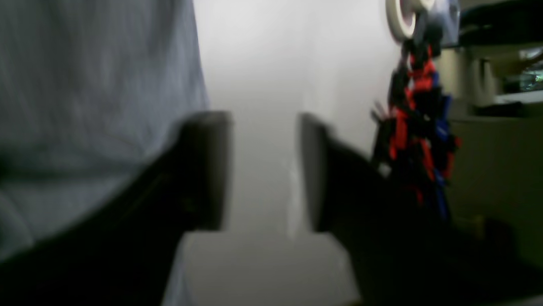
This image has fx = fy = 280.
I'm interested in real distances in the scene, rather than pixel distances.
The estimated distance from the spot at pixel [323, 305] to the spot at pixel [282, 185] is 20 cm.
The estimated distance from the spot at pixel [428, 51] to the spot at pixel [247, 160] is 55 cm.
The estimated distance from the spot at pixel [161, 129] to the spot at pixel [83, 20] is 9 cm.
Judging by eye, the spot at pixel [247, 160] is 29 cm from the camera.
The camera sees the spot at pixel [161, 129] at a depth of 21 cm.
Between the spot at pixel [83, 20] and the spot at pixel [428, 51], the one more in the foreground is the spot at pixel [83, 20].
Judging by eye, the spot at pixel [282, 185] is 33 cm from the camera.
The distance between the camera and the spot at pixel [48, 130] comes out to 16 cm.
